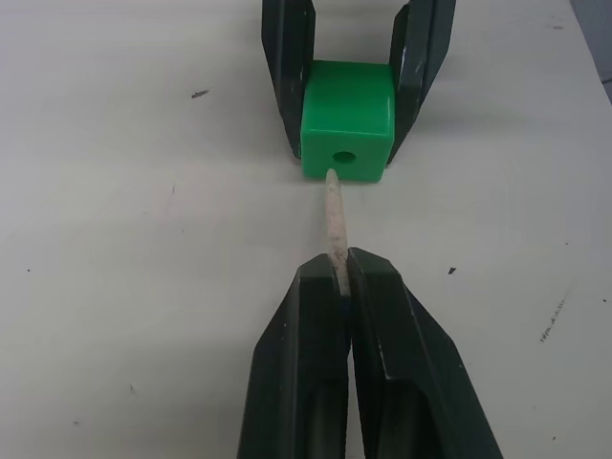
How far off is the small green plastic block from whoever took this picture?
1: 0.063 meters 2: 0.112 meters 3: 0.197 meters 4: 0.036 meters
2
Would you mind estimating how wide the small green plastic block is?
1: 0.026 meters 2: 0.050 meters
1
